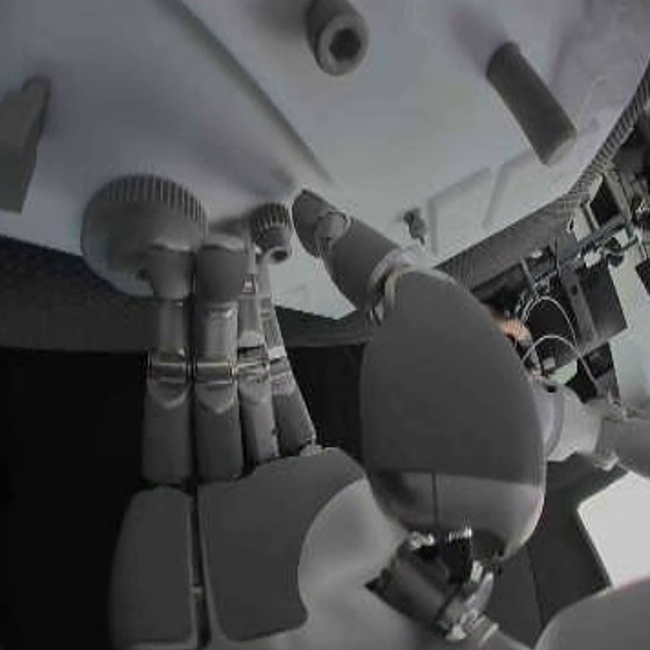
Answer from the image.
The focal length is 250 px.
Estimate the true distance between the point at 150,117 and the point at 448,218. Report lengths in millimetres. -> Approx. 203 millimetres.
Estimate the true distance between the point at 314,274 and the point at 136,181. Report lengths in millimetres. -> Approx. 155 millimetres.
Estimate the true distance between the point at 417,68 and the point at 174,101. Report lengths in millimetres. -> Approx. 82 millimetres.
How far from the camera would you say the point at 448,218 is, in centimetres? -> Approx. 18.1 centimetres.
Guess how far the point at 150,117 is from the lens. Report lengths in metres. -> Approx. 0.057 metres.
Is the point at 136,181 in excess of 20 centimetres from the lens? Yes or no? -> No.
